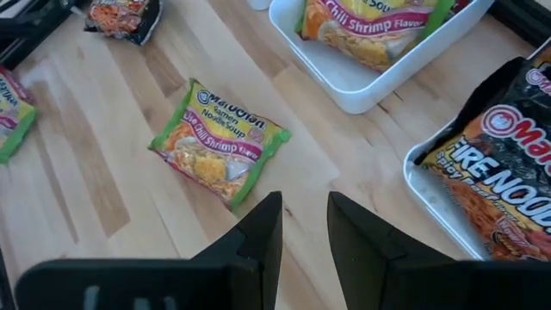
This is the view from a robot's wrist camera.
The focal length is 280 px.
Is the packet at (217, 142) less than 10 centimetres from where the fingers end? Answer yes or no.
No
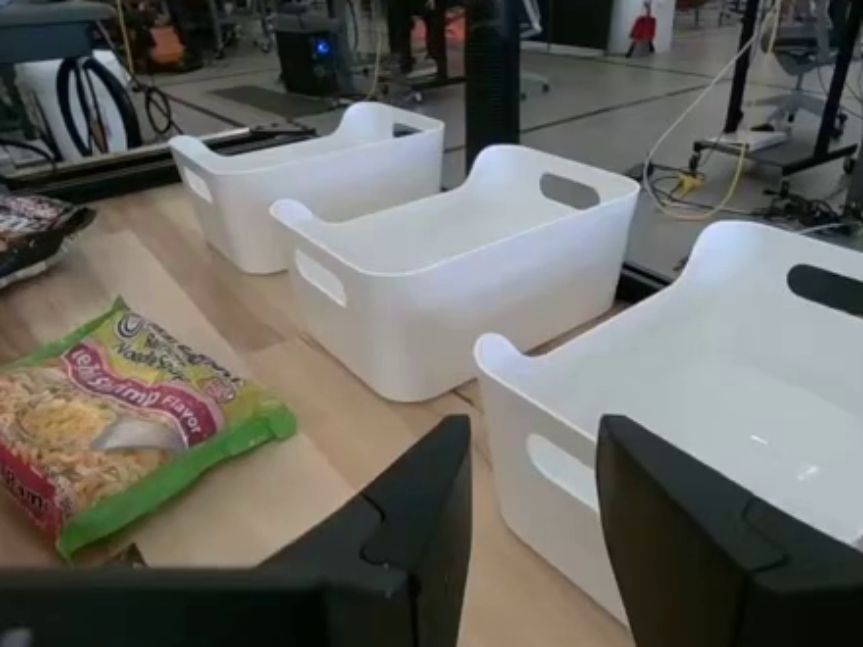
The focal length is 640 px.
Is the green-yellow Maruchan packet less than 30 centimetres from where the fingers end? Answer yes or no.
Yes
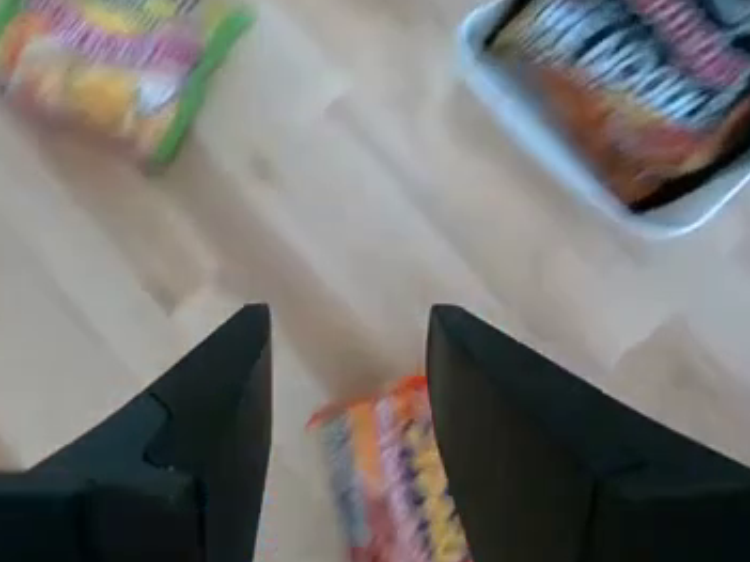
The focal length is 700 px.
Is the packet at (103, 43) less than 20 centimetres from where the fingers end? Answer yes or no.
No
